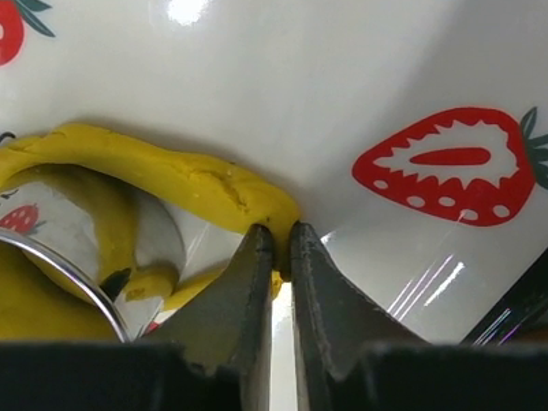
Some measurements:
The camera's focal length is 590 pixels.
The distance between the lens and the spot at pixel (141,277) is 15.0 cm.
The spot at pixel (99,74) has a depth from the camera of 14.2 cm.
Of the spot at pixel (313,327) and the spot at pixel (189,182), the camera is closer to the spot at pixel (313,327).
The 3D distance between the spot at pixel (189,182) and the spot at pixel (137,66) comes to 3.1 cm.
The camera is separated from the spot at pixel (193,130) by 14.4 cm.
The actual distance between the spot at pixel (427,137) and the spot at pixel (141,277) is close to 7.8 cm.
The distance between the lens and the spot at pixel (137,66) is 13.7 cm.
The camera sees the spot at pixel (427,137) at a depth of 12.8 cm.
